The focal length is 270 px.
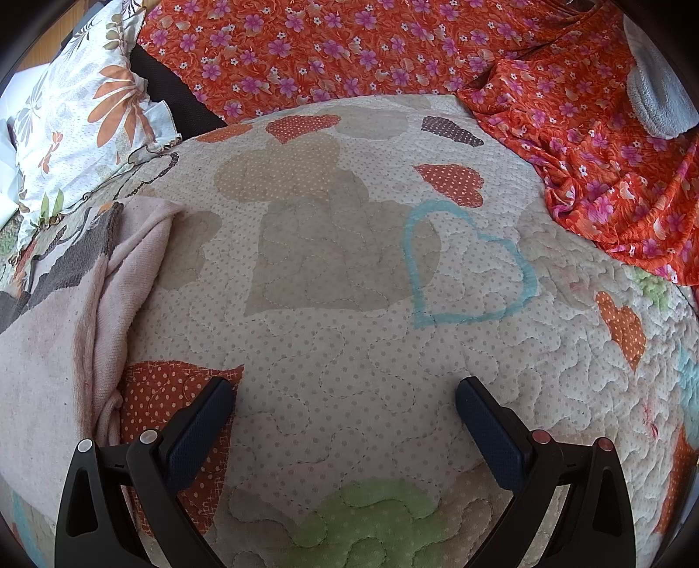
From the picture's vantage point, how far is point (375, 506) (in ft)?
0.255

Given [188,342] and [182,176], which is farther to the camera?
[182,176]

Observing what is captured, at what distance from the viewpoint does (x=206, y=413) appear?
8.0 centimetres

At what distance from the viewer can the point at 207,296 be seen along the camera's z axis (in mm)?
136

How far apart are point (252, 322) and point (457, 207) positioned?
151 mm

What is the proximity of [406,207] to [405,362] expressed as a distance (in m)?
0.106

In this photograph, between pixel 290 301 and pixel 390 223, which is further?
pixel 390 223

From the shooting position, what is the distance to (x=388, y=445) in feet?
0.305

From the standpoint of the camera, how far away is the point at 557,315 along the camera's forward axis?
4.63 inches

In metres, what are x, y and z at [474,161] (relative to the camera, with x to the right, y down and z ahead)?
(0.121, -0.131, 0.206)

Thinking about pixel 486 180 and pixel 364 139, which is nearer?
pixel 486 180

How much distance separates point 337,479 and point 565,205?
25.0 cm

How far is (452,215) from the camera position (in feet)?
0.539

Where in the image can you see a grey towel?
(659, 96)

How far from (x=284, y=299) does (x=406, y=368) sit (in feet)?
0.223

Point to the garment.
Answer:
(57,331)

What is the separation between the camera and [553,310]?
12.0 cm

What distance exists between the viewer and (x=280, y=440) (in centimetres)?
9.4

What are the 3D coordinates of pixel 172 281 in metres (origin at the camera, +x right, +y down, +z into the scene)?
(-0.108, -0.012, 0.143)
